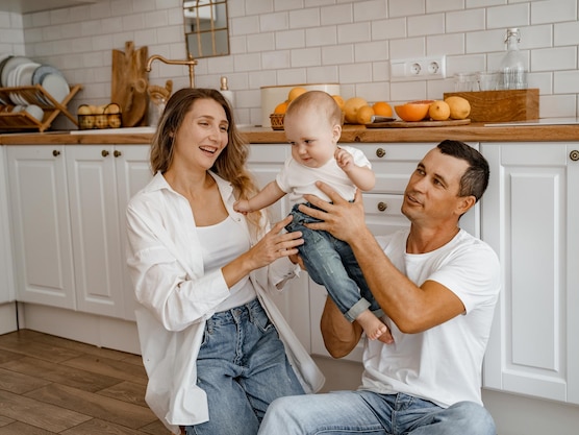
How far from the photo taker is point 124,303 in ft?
11.6

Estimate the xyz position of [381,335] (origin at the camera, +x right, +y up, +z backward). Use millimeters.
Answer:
(237, -302, -1998)

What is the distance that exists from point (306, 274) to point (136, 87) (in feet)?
5.53

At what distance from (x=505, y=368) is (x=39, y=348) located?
233cm

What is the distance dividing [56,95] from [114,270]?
1.32 m

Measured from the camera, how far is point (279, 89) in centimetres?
335

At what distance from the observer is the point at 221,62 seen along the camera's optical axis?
383cm

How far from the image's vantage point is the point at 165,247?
2.19m

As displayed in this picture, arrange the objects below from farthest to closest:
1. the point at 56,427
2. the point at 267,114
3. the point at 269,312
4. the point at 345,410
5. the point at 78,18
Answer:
1. the point at 78,18
2. the point at 267,114
3. the point at 56,427
4. the point at 269,312
5. the point at 345,410

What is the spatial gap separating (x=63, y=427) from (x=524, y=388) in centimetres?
163

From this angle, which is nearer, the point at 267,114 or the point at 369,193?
the point at 369,193

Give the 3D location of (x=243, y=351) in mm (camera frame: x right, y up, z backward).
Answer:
(-138, -396, -2310)

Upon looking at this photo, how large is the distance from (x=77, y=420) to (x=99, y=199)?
1068mm

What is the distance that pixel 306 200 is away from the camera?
6.86 feet

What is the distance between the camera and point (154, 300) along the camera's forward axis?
2.12 m

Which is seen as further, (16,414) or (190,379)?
(16,414)

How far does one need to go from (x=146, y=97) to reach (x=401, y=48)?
1.51m

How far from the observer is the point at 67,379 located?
3335mm

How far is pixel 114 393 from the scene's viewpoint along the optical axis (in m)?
3.14

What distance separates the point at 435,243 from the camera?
82.4 inches

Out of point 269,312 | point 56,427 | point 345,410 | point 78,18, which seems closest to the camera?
point 345,410

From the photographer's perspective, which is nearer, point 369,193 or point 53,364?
point 369,193

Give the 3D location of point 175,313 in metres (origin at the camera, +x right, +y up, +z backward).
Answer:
(-0.31, -0.26, -2.10)
